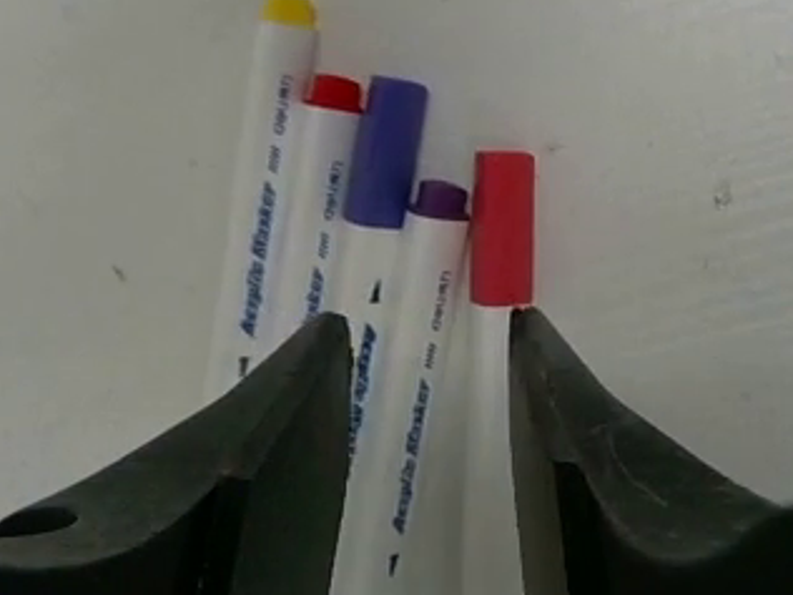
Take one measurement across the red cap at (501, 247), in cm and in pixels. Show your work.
Real size ≈ 3.0 cm
Edge pixels: (501, 151), (501, 305)
Size in pixels = 305 - 151 = 154 px
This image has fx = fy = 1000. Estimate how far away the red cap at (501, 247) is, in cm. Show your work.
Distance = focal length · real size / size in pixels = 1000 · 3.0 / 154 = 19.5 cm
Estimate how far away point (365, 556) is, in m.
0.208
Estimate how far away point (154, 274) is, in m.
0.225
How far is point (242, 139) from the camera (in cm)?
21.4
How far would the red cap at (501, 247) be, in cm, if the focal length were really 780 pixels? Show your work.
Distance = focal length · real size / size in pixels = 780 · 3.0 / 154 = 15.2 cm
